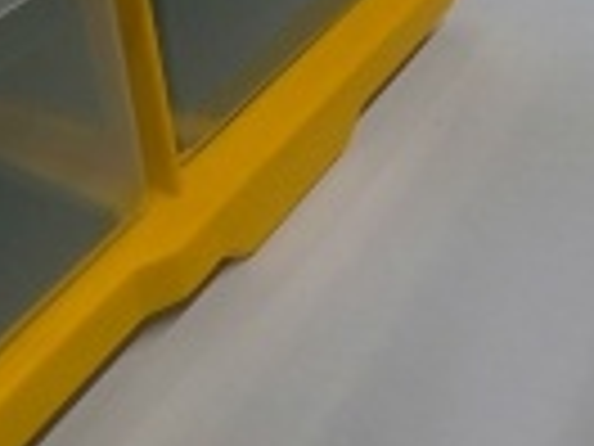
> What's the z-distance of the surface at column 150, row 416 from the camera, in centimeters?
20.5 centimeters
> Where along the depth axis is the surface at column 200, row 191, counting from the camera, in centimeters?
22.2 centimeters
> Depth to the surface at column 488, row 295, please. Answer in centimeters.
22.4 centimeters
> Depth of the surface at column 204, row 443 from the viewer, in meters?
0.199 meters
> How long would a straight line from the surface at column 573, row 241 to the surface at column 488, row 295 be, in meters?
0.029 meters
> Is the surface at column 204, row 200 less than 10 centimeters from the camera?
no
